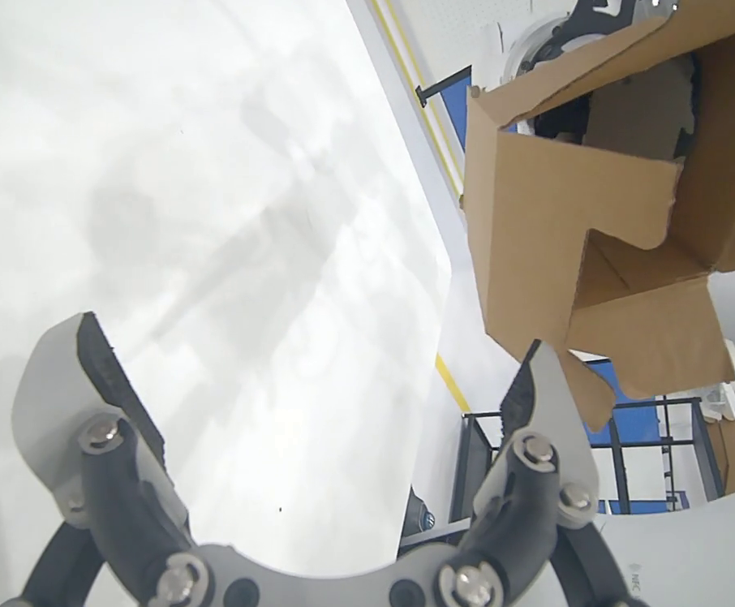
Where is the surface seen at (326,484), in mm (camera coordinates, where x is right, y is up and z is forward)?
(-33, -149, 309)

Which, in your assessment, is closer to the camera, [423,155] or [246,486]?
[246,486]

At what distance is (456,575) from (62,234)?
20.8 cm

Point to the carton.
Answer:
[646, 215]

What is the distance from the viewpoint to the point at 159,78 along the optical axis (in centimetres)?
24.0

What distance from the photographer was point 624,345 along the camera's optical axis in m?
0.146

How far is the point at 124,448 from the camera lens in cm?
6.8

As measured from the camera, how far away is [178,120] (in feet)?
0.808

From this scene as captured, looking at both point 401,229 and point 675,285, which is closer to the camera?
point 675,285

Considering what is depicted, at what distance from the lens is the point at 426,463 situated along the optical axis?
1.855 metres

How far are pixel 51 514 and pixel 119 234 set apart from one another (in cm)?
13.7

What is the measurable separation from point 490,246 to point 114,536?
136 mm

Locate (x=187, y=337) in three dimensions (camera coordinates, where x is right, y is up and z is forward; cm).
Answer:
(-10.6, -2.0, 22.0)

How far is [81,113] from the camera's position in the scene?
190 millimetres

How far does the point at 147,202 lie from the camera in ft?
0.705

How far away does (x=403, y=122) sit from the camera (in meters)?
2.499

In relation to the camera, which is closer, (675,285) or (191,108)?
(675,285)
